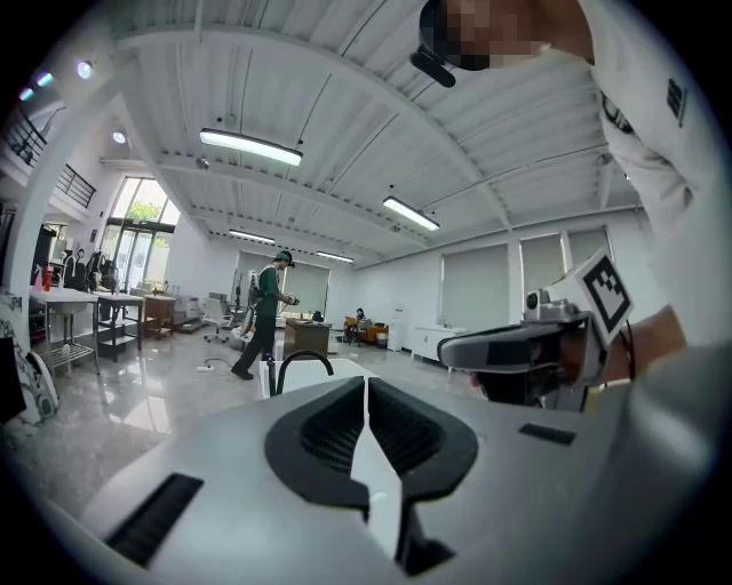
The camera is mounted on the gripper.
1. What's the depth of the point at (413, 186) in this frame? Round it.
roughly 2.5 m
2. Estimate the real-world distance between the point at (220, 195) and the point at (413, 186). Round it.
roughly 3.9 m
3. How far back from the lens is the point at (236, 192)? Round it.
roughly 2.7 m
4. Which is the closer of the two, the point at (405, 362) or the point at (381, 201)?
the point at (381, 201)
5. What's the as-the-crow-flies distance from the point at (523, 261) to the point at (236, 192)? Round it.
roughly 5.9 m
